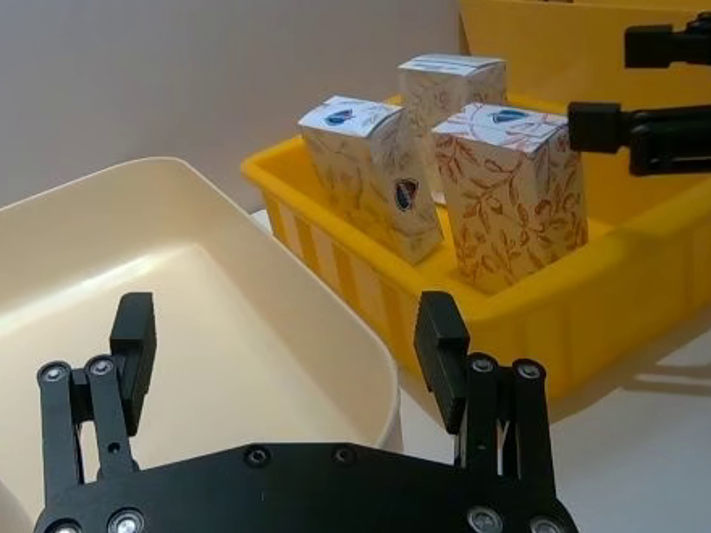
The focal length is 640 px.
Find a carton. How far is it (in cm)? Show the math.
Location: (509, 167)
Endpoints: (448, 205), (581, 175)
Apparent span = √((581 - 448)² + (205 - 175)²) = 136 px
True span ≈ 6.6 cm
Depth = focal length · true span / apparent span = 640 · 6.6 / 136 = 31.1 cm
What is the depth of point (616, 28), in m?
0.39
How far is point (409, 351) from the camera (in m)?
0.31
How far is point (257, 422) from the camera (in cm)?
31.8
